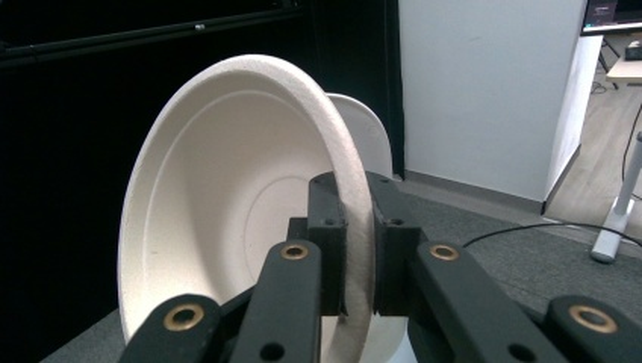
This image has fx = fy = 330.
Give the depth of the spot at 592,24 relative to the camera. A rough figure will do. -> 1.3 m
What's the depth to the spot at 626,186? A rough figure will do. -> 1.4 m
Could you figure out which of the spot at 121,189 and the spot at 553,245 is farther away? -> the spot at 553,245
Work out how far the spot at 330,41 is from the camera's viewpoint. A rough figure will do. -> 1.5 m
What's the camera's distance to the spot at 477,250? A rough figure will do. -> 1.4 m
